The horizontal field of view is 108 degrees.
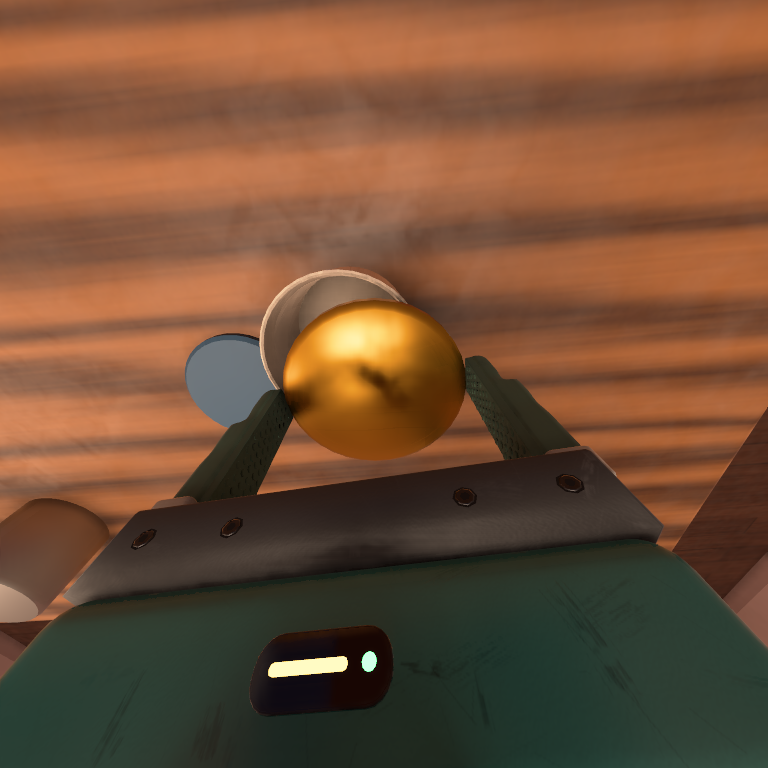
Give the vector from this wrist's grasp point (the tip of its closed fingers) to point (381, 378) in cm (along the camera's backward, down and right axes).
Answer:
(0.7, -0.6, 0.4)

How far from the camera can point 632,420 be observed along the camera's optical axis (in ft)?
0.86

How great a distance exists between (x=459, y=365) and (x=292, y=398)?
91mm

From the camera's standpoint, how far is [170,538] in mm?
61

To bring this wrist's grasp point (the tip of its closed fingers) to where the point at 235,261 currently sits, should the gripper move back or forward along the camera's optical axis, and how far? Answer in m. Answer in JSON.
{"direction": "forward", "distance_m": 0.042}

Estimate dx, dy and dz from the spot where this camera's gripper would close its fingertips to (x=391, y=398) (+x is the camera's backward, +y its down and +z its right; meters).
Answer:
(0.001, 0.005, 0.009)

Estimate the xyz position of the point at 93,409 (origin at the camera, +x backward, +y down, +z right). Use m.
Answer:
(-0.251, 0.023, -0.263)

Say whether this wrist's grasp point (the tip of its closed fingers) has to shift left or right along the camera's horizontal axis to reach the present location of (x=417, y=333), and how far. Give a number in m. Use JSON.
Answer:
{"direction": "right", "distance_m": 0.021}

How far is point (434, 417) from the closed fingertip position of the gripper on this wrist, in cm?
3.8

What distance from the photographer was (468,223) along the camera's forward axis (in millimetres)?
185

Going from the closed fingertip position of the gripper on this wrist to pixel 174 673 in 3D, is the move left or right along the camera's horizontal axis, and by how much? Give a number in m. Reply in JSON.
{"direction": "left", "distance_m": 0.024}

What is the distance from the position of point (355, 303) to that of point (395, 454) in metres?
0.09

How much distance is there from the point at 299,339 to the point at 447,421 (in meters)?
0.09

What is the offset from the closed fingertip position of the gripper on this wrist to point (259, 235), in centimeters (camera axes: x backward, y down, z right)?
(-3.5, -10.3, -7.9)

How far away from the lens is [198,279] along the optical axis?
0.20m

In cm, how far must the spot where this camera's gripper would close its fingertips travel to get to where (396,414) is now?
1.9

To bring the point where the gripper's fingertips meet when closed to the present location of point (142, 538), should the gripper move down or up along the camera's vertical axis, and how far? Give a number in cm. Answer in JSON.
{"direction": "down", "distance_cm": 3.2}

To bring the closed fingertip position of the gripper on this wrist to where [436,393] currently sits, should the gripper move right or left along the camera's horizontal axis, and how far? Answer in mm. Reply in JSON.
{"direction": "right", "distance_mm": 34}

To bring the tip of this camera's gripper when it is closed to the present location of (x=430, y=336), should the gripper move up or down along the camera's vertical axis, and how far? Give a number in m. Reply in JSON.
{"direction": "up", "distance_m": 0.026}

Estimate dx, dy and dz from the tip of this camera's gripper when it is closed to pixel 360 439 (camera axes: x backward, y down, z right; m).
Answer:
(-0.012, 0.030, -0.009)
